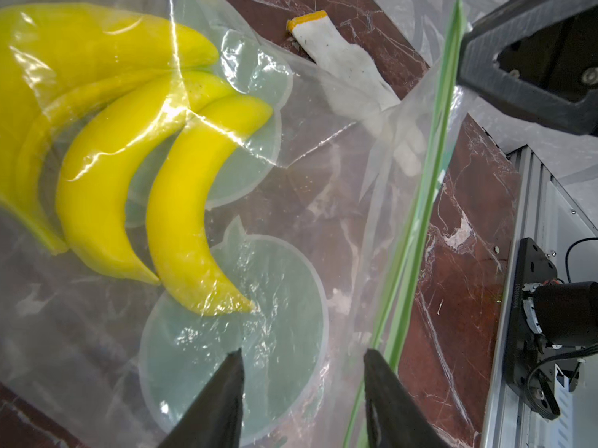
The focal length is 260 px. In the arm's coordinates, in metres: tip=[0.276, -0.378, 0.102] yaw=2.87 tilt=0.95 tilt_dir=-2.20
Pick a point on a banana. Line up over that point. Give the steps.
Banana: pixel (195, 280)
Going straight down, the gripper lands at: (246, 350)
Offset right in the picture ≈ -0.039 m
Offset up in the picture ≈ 0.036 m
Picture right, in the arm's axes = (cos(yaw), sin(yaw)) = (cos(2.87), sin(2.87)) = (-0.963, 0.268)
Picture up, in the arm's axes = (-sin(yaw), cos(yaw)) = (-0.268, -0.963)
Move = offset right * picture right + offset up * picture up = -0.039 * (-0.963, 0.268) + 0.036 * (-0.268, -0.963) = (0.028, -0.045) m
Goal = tip + move = (0.276, -0.378) + (0.028, -0.045) = (0.304, -0.423) m
Length of the move = sqrt(0.028^2 + (-0.045)^2) = 0.053 m
Lined up already (within 0.02 m)? 0.053 >= 0.02, so no
